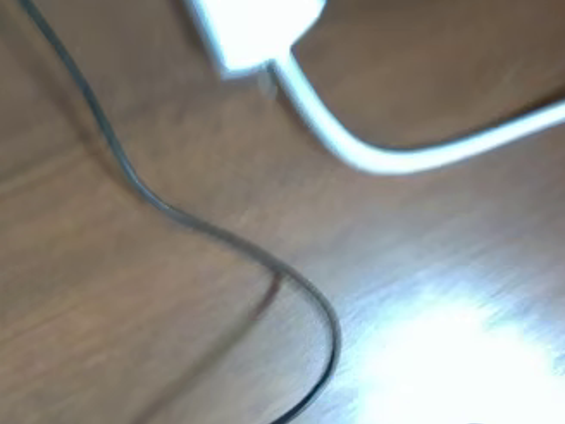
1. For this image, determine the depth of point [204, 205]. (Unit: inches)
12.8 inches
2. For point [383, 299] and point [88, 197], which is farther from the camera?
Point [383, 299]
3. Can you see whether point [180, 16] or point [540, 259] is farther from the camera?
Point [540, 259]
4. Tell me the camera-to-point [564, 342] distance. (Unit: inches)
15.4 inches
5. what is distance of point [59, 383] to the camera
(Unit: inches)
11.7 inches
